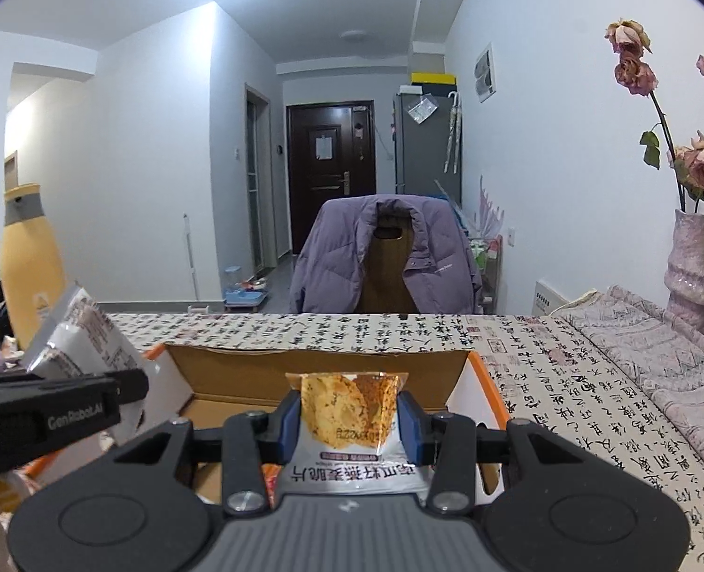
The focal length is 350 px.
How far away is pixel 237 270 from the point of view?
120.16 inches

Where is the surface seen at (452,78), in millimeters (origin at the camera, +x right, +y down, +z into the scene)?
(906, -1903, 2681)

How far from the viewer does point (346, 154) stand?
4.497 meters

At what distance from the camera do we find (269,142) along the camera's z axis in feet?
12.645

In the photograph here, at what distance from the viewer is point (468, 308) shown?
1.136 metres

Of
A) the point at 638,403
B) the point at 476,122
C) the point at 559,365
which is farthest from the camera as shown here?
the point at 476,122

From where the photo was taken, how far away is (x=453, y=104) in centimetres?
263.7

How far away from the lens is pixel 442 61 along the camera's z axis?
3041 mm

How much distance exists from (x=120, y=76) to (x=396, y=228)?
9.921 ft

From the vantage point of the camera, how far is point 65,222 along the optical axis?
2.589 m

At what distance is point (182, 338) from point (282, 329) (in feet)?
0.563

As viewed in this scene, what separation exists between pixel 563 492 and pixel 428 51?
397.6 cm

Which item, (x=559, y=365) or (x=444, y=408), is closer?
(x=444, y=408)

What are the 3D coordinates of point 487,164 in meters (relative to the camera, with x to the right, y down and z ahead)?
(0.889, -0.818, 2.101)

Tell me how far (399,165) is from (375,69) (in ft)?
7.218

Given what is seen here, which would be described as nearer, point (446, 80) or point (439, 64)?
point (446, 80)

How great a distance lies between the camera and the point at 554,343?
0.476 meters

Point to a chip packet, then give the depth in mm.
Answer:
[348,409], 125 mm
